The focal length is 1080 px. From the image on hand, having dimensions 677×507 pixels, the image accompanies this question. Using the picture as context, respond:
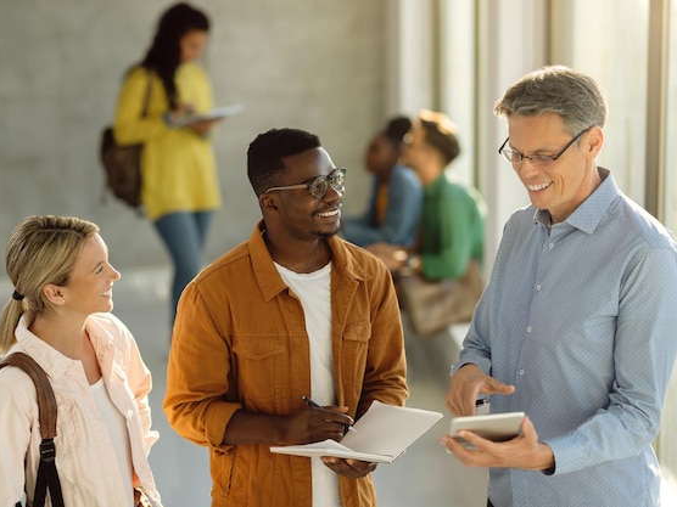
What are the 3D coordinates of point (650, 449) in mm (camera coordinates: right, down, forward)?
(719, 451, 2496)

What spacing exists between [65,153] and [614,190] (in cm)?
847

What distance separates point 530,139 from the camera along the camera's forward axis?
2422 millimetres

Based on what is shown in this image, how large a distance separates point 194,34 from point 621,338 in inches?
194

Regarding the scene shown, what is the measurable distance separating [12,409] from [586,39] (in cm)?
322

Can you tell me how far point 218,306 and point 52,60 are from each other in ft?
26.2

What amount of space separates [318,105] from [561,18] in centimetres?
570

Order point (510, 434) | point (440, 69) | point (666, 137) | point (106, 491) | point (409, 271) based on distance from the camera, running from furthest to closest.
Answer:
point (440, 69) → point (409, 271) → point (666, 137) → point (106, 491) → point (510, 434)

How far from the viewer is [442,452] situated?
5602 millimetres

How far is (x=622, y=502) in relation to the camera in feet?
7.94

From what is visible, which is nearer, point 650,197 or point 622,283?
point 622,283

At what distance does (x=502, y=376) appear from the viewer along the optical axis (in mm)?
2670

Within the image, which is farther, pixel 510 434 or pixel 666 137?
pixel 666 137

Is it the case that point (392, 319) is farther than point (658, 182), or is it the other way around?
point (658, 182)

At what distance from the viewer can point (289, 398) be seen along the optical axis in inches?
108

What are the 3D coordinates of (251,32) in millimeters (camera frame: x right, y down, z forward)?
(-847, -2157, 10555)

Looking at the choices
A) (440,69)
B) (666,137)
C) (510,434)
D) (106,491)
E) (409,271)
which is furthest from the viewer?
(440,69)

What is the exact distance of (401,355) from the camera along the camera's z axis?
2.95 meters

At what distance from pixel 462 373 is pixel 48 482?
1017 mm

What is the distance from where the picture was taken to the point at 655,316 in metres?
2.26

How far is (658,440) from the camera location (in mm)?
4152

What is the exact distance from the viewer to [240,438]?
2662mm

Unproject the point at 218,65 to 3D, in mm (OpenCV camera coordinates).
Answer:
(-1165, -1834, 10539)
